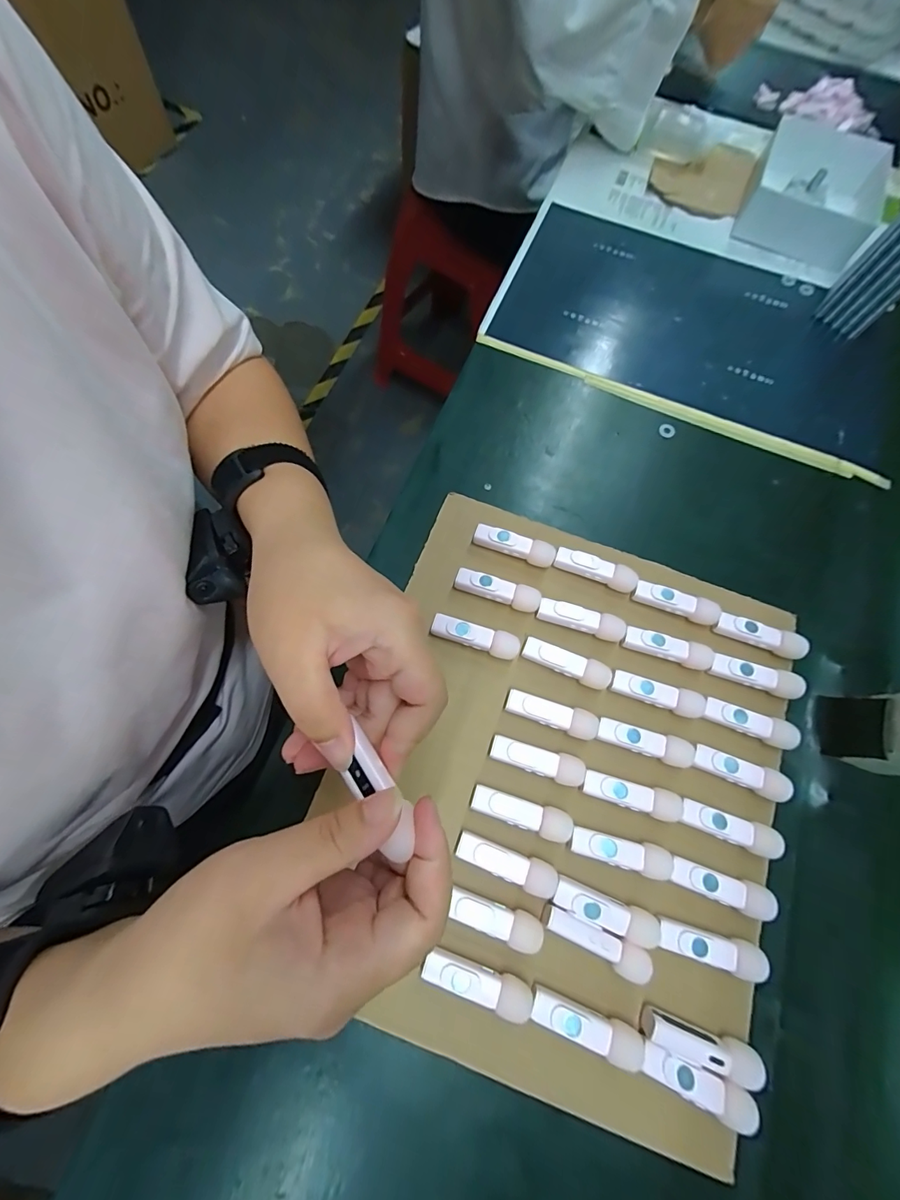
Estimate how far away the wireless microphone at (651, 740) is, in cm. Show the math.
Opposite edges: (597, 729), (694, 757)
Physical size across the line of sight ≈ 6.9 cm
Size in pixels = √((694 - 597)² + (757 - 729)²) = 101 px
Focal length ≈ 450 px
Depth = focal length · physical size / size in pixels = 450 · 6.9 / 101 = 30.7 cm
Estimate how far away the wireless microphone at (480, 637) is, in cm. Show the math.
Opposite edges: (432, 620), (520, 651)
Physical size across the line of sight ≈ 6.8 cm
Size in pixels = √((520 - 432)² + (651 - 620)²) = 93 px
Depth = focal length · physical size / size in pixels = 450 · 6.8 / 93 = 32.9 cm
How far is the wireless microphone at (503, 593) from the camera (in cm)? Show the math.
Opposite edges: (455, 576), (540, 604)
Physical size across the line of sight ≈ 6.8 cm
Size in pixels = √((540 - 455)² + (604 - 576)²) = 89 px
Depth = focal length · physical size / size in pixels = 450 · 6.8 / 89 = 34.4 cm
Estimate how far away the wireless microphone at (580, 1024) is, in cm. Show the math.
Opposite edges: (533, 998), (644, 1057)
Physical size across the line of sight ≈ 7.2 cm
Size in pixels = √((644 - 533)² + (1057 - 998)²) = 126 px
Depth = focal length · physical size / size in pixels = 450 · 7.2 / 126 = 25.7 cm
